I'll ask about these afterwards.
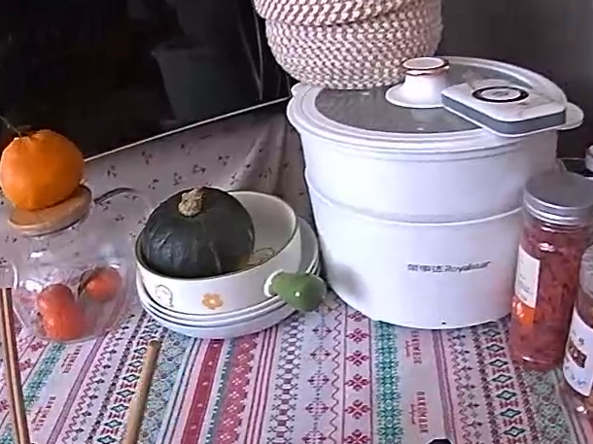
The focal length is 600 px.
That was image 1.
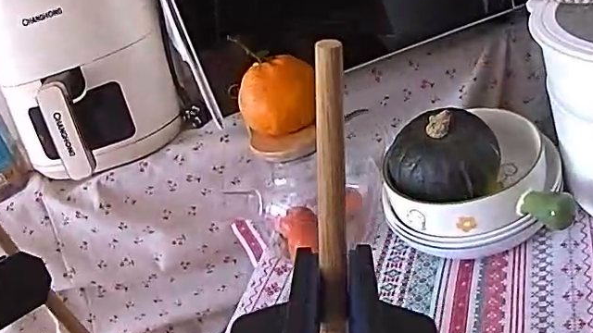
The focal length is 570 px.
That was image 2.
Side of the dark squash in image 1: left.
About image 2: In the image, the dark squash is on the right.
